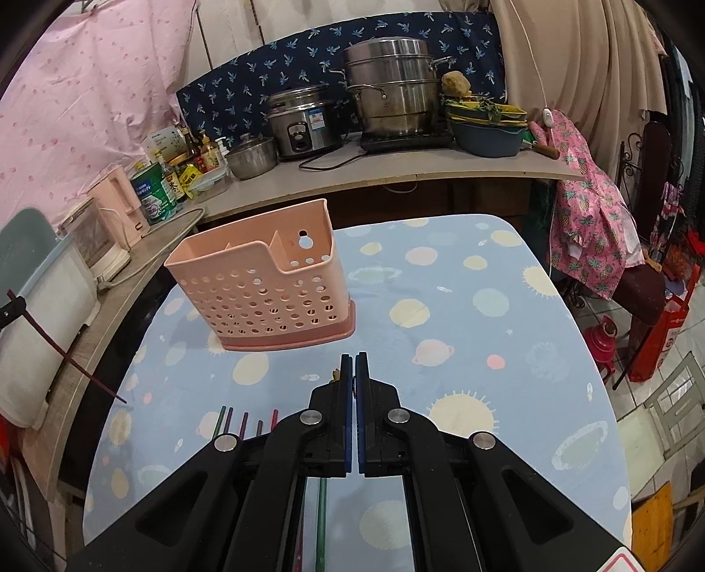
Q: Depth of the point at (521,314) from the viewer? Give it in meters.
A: 0.280 meters
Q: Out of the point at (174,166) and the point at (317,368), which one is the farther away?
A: the point at (174,166)
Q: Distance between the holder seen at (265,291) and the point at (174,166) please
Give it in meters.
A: 1.013 meters
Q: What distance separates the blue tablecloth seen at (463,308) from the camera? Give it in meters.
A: 0.308 meters
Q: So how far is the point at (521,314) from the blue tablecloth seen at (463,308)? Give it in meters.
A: 0.074 meters
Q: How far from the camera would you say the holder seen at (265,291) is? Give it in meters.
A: 0.268 meters
